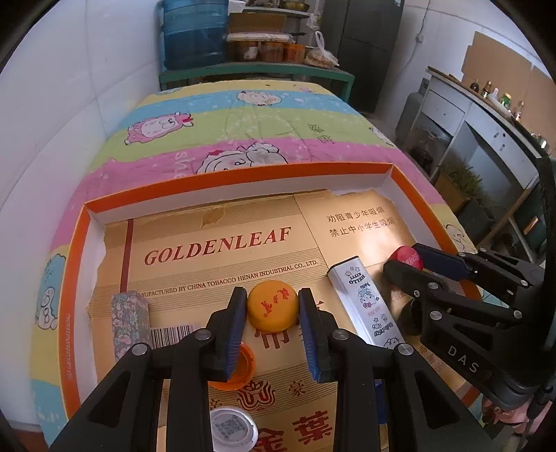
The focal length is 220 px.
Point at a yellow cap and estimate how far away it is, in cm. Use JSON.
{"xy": [272, 309], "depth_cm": 11.2}
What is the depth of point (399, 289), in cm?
14.4
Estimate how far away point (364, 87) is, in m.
1.52
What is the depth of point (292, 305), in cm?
11.5
